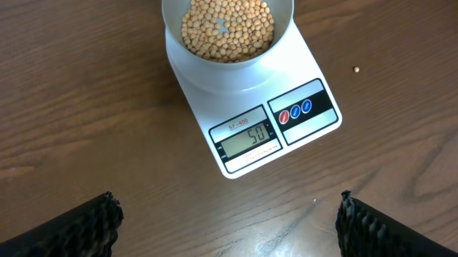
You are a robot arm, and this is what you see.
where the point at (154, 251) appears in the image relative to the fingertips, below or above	below
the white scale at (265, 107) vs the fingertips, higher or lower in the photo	higher
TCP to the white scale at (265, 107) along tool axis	0.173 metres
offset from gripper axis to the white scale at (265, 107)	right by 0.038 metres / down by 0.021 metres
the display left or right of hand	right
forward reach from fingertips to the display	0.156 metres
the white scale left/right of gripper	right
